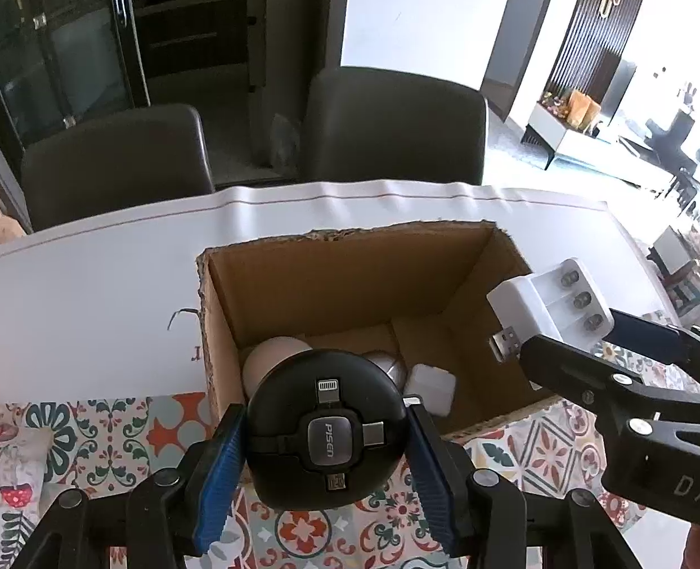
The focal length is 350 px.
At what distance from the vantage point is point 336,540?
238 mm

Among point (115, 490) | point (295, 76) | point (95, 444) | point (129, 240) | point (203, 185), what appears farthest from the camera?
point (295, 76)

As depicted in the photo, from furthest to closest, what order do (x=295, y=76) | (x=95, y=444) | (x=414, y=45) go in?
(x=295, y=76), (x=414, y=45), (x=95, y=444)

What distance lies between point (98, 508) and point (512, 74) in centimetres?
375.9

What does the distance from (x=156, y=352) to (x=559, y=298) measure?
35.5cm

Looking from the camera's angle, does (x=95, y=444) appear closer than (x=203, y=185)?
Yes

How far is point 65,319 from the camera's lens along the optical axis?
320 mm

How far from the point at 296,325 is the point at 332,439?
0.230 meters

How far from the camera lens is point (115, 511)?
0.052 m

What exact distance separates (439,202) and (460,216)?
0.126 feet

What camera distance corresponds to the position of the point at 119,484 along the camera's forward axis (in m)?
0.231

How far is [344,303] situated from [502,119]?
3050 mm

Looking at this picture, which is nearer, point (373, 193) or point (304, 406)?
point (304, 406)

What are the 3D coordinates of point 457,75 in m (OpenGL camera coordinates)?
(0.445, 0.856, -1.175)

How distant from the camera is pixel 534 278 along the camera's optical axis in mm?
146

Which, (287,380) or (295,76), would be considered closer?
(287,380)

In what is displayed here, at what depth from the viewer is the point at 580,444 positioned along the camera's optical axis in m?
0.313

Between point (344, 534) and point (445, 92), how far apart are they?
72.7 cm

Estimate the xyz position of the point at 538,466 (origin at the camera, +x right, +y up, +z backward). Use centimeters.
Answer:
(20.9, -18.8, -29.5)

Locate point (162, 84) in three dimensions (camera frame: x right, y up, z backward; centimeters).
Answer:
(-154.8, 179.5, -230.7)

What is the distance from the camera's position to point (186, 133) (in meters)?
0.439

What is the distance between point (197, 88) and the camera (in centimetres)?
224.3

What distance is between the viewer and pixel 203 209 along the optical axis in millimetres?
446
